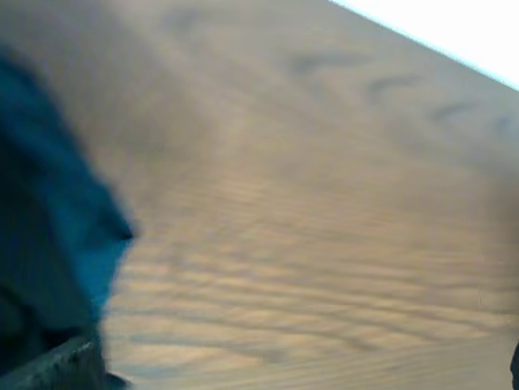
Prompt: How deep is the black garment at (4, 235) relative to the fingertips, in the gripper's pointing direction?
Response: approx. 6.8 cm

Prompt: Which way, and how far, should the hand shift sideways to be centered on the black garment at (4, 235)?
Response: left 11.2 cm

